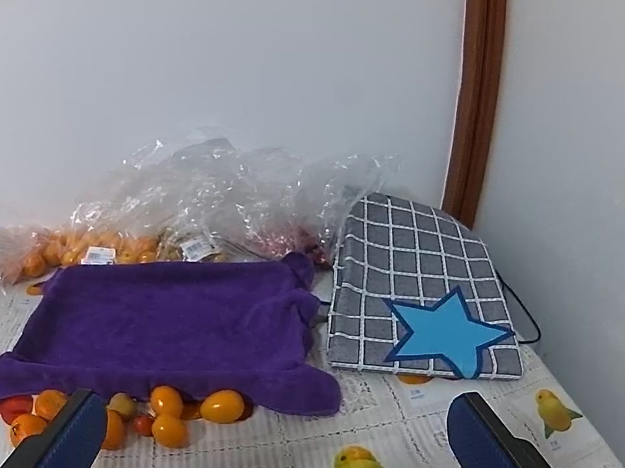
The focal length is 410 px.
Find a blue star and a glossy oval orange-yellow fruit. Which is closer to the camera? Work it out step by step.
Blue star: pixel (442, 330), depth ≈ 45.4 cm
Glossy oval orange-yellow fruit: pixel (224, 406), depth ≈ 36.6 cm
Comparison: 36.6 < 45.4
Closer to the camera: glossy oval orange-yellow fruit
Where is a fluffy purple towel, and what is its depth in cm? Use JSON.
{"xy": [107, 330], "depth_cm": 47.6}
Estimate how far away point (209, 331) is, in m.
0.480
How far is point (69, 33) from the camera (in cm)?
48.7
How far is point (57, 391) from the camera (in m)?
0.356
